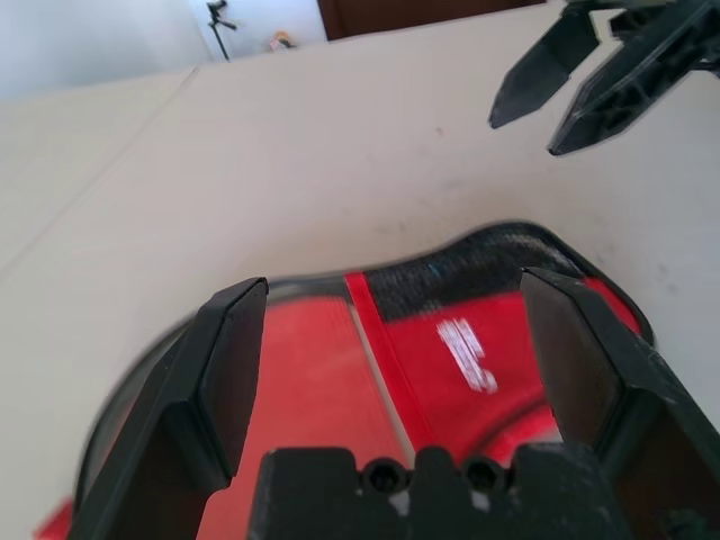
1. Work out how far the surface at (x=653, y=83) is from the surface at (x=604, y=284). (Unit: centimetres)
10.1 cm
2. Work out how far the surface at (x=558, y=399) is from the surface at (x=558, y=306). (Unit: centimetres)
2.1 cm
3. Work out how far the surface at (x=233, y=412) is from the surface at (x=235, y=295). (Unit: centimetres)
2.9 cm
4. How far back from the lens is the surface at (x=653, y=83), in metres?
0.191 m
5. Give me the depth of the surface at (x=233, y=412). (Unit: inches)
3.8 in
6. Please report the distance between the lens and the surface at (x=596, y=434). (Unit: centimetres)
8.3 cm
